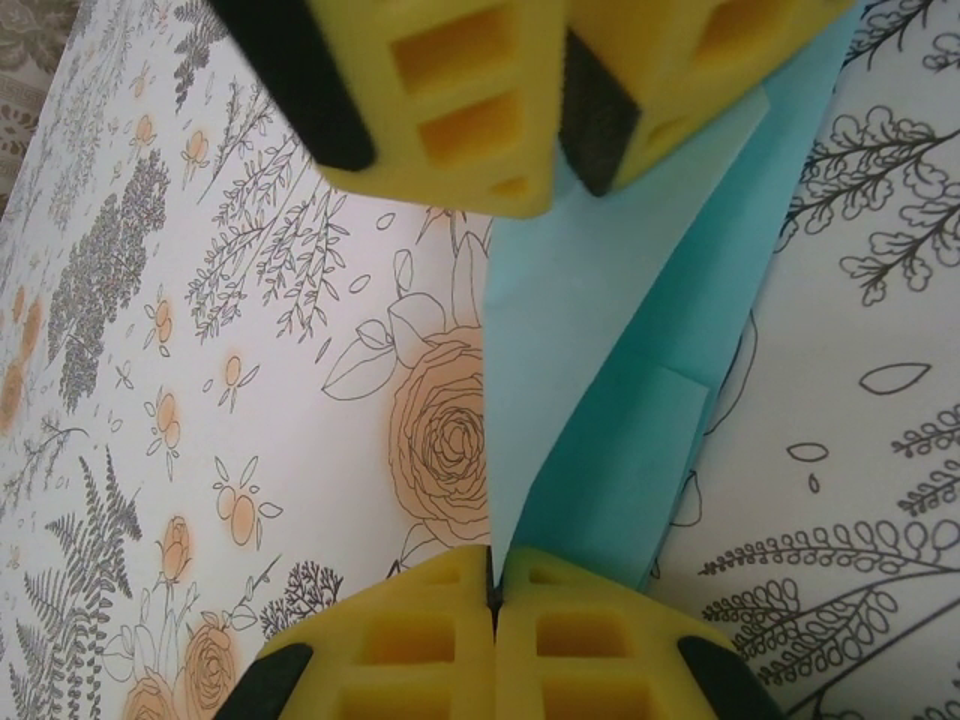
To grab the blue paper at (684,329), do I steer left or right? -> Right.
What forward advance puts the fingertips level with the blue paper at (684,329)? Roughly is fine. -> 1 centimeter.
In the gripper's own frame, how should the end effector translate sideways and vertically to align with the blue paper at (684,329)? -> Shift 2.7 cm right and 3.9 cm up.
